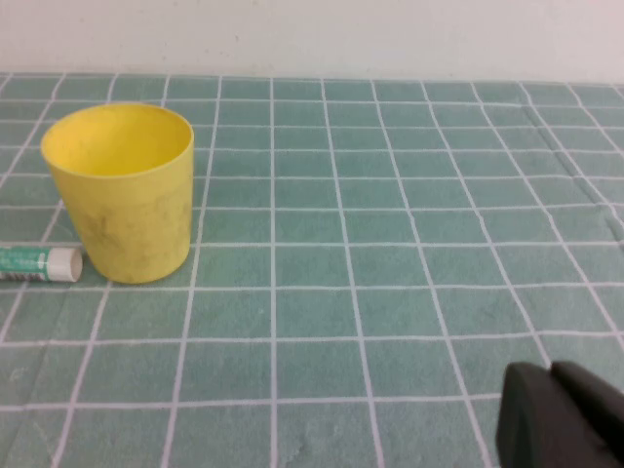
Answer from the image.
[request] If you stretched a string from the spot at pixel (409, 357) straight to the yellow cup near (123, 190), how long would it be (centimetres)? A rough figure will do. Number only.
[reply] 18
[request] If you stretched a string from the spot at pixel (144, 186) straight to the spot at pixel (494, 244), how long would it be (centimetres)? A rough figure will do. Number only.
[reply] 24
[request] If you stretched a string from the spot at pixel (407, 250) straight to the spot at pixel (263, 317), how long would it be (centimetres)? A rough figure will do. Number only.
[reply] 11
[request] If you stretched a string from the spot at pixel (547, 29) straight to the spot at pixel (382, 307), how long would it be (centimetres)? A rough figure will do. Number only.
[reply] 38
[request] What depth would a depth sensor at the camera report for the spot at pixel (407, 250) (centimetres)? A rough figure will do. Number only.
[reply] 40
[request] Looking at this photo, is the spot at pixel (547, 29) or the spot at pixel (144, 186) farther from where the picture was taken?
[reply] spot at pixel (547, 29)
